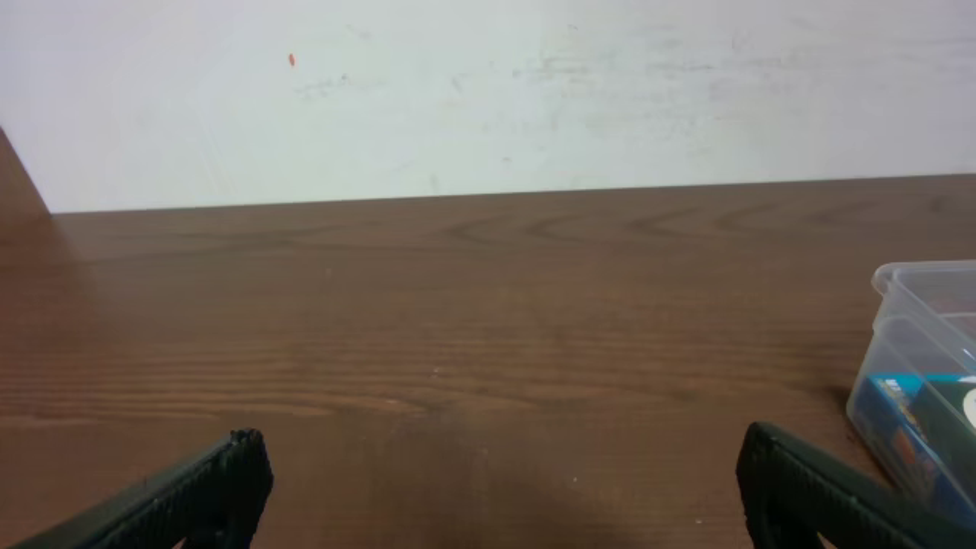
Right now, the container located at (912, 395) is 0.27 m from the gripper tips.
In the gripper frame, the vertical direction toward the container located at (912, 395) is down.
